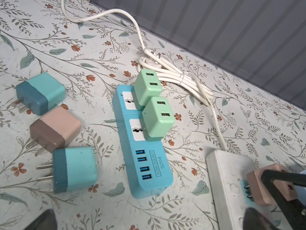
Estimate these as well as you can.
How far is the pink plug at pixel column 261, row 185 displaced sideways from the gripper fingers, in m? right: 0.151
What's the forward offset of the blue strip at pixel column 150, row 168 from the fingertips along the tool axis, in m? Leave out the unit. 0.123
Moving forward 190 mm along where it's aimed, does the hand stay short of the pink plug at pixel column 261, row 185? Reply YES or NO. NO
